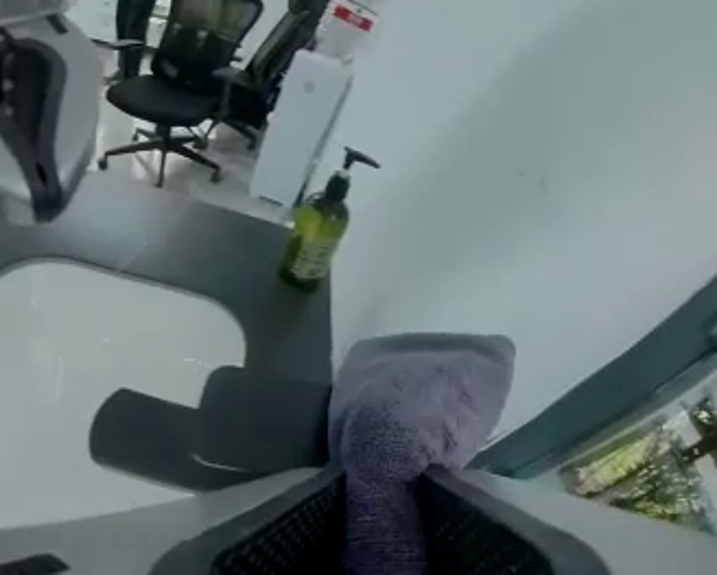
From the viewpoint of this photo, the point at (x=259, y=353) is 0.355 metres away.
From the viewpoint of this photo, the point at (x=92, y=322) is 0.298 metres away.
From the viewpoint of this photo, the point at (x=438, y=462) is 0.100 metres away.
From the viewpoint of this photo, the point at (x=178, y=40) is 1.507 metres away.
From the viewpoint of this photo, the point at (x=514, y=495) is 0.078 metres away.
From the viewpoint of this photo, the point at (x=254, y=81) is 2.040 metres away.
The depth at the point at (x=193, y=348) is 0.330 metres.
